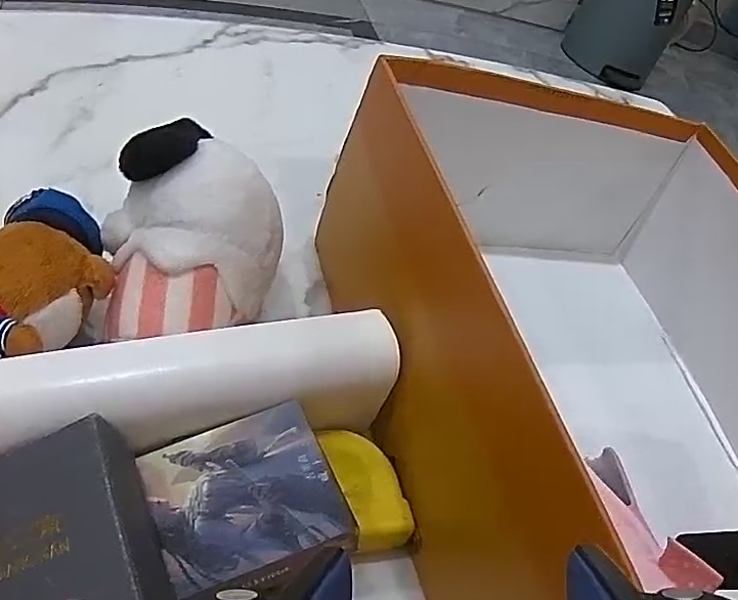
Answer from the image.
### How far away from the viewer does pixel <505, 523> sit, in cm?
22.7 cm or so.

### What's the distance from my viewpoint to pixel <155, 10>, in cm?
Maybe 144.4 cm.

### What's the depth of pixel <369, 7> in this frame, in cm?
Depth: 172.1 cm.

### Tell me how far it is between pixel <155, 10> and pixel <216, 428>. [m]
I'd say 1.389 m.

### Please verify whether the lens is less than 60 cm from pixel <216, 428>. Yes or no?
yes

